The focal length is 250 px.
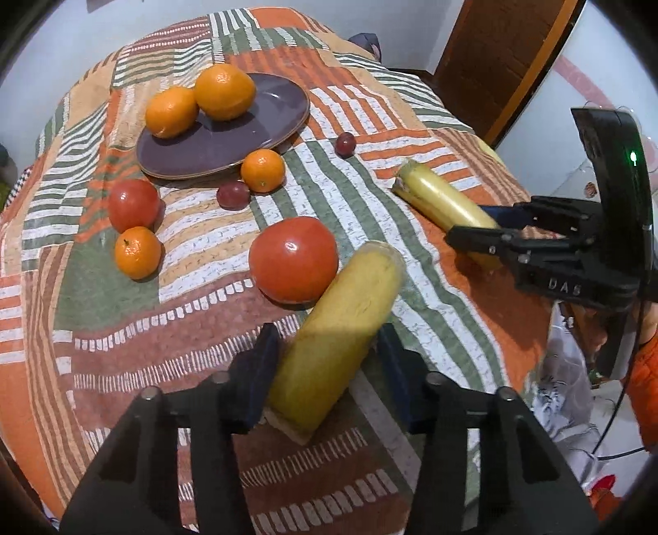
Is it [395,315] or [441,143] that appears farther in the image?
[441,143]

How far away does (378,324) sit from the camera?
0.119 meters

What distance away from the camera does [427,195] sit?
6.96 inches

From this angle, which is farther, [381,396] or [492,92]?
[492,92]

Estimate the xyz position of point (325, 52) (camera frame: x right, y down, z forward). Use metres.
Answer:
(-0.010, -0.395, 0.346)

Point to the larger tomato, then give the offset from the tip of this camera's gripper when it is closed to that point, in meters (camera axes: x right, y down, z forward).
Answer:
[293, 258], offset (-0.018, -0.038, -0.007)

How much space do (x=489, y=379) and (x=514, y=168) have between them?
1.279 metres

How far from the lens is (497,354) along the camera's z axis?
0.439 ft

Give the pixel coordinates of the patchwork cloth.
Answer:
(198,247)

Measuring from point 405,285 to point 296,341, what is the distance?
0.083 metres

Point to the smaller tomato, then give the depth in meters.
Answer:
(134, 205), 0.141 meters

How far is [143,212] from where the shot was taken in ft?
0.486

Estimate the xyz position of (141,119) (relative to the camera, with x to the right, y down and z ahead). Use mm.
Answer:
(-250, -194, 222)

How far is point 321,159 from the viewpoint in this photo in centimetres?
20.6

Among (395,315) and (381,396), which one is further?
(395,315)

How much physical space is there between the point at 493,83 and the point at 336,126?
189.3cm

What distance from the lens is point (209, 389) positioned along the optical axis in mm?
68

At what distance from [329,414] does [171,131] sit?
0.281m

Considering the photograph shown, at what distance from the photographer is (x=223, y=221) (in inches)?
6.76

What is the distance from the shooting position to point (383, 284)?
0.406ft
